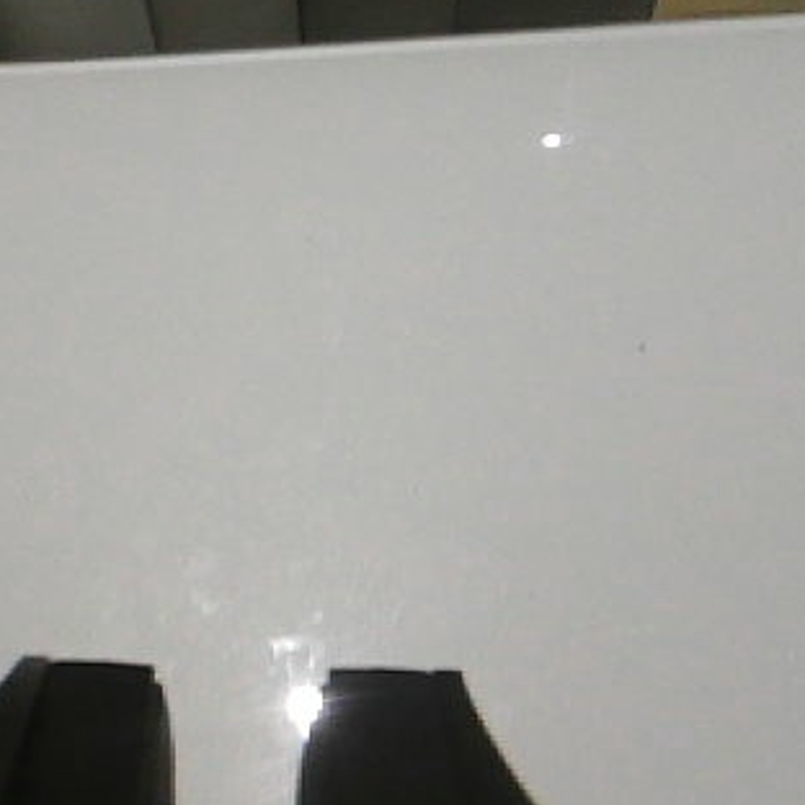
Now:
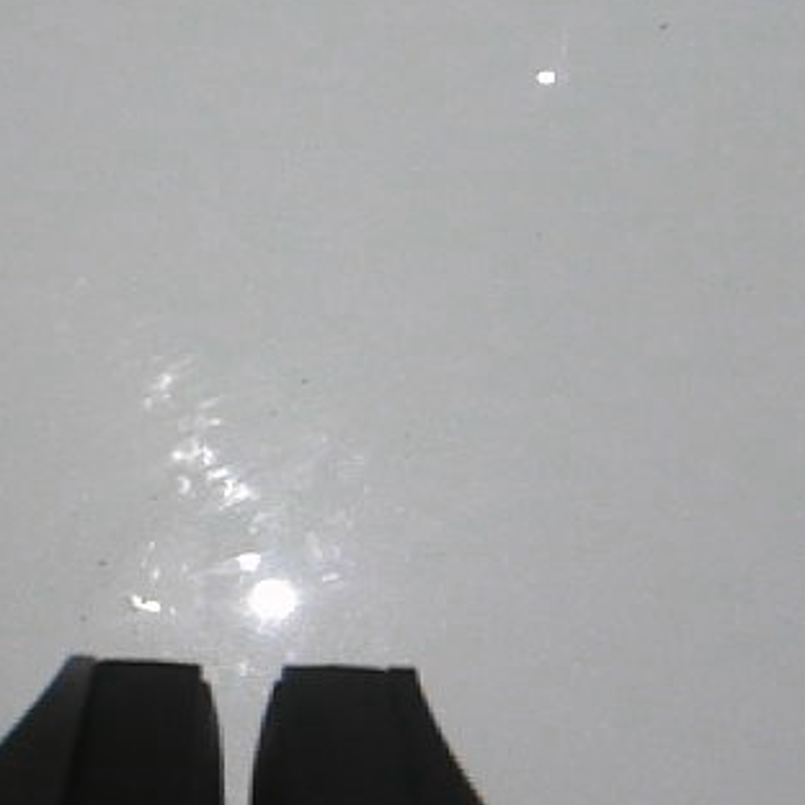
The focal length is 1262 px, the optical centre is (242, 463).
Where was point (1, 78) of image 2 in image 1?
out of view
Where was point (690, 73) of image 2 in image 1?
[667, 386]
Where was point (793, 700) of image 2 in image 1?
out of view
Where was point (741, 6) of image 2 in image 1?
[714, 305]
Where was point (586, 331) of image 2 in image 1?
[582, 699]
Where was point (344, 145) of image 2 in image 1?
[330, 486]
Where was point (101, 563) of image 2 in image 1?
out of view
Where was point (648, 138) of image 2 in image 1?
[630, 465]
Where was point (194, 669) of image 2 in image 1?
on the gripper
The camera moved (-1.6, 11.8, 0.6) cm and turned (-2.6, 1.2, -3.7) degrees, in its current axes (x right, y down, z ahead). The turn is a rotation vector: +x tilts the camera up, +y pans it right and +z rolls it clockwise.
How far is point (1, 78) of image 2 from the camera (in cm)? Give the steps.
Match in image 1: out of view, so can't triangulate
Estimated depth ≈ 56.3 cm
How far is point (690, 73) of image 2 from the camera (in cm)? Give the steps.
Match in image 1: (667, 386)
Lens distortion: small
Corrected for the turn = (667, 386) rotated by (2.6, -1.2, 3.7) degrees = (645, 356)
Disparity in y = 356 - 73 = 283 px
Pixels from centre = 356 - 463 = -107 px
Depth = (focal length · move down - pixels from centre · move ahead) / disparity = (1262 · 11.8 - (-107) · 0.6) / 283 = (14891.6 - (-64.2)) / 283 = 14955.8 / 283 = 52.8 cm
